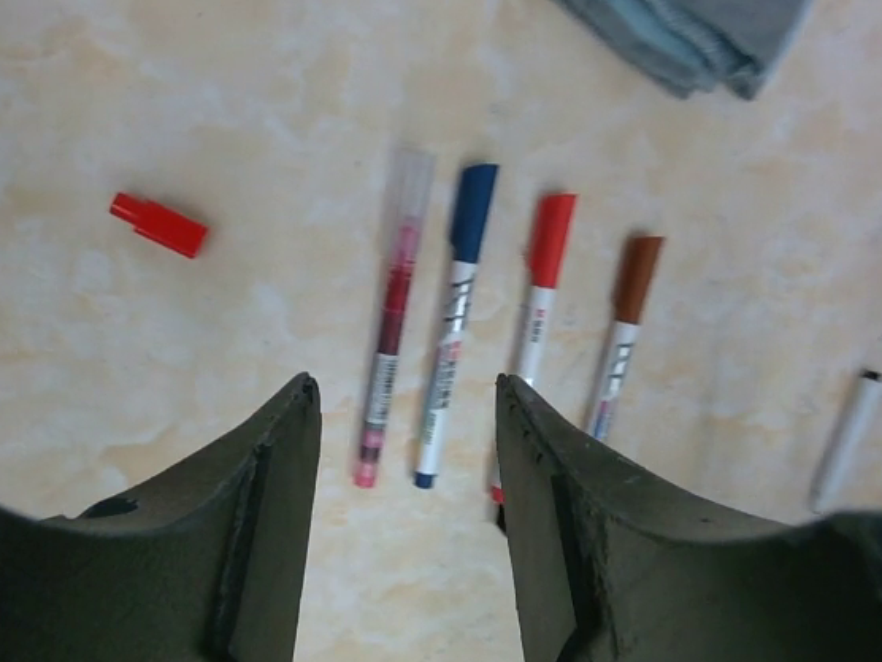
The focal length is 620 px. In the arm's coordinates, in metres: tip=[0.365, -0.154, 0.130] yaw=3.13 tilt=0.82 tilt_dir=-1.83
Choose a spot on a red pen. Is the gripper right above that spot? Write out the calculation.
Red pen: pixel (414, 167)
Going straight down, the gripper lands at: (343, 336)
Offset right in the image ≈ 0.029 m
Offset up in the image ≈ 0.069 m
Image right, in the arm's axes = (cos(yaw), sin(yaw)) = (cos(3.13), sin(3.13)) = (-1.000, 0.012)
Image up, in the arm's axes = (-sin(yaw), cos(yaw)) = (-0.012, -1.000)
Move = offset right × image right + offset up × image up = 0.029 × (-1.000, 0.012) + 0.069 × (-0.012, -1.000) = (-0.030, -0.069) m
Target = tip + move = (0.365, -0.154) + (-0.030, -0.069) = (0.335, -0.223) m
Distance to move = √((-0.030)² + (-0.069)²) = 0.075 m
Lined up (within 0.02 m)? 0.075 ≥ 0.02, so no
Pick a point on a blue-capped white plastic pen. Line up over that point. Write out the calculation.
Blue-capped white plastic pen: pixel (478, 177)
Going straight down, the gripper lands at: (343, 336)
Offset right in the image ≈ 0.054 m
Offset up in the image ≈ 0.066 m
Image right, in the arm's axes = (cos(yaw), sin(yaw)) = (cos(3.13), sin(3.13)) = (-1.000, 0.012)
Image up, in the arm's axes = (-sin(yaw), cos(yaw)) = (-0.012, -1.000)
Move = offset right × image right + offset up × image up = 0.054 × (-1.000, 0.012) + 0.066 × (-0.012, -1.000) = (-0.055, -0.065) m
Target = tip + move = (0.365, -0.154) + (-0.055, -0.065) = (0.310, -0.219) m
Distance to move = √((-0.055)² + (-0.065)²) = 0.085 m
Lined up to begin with (within 0.02 m)? 0.085 ≥ 0.02, so no
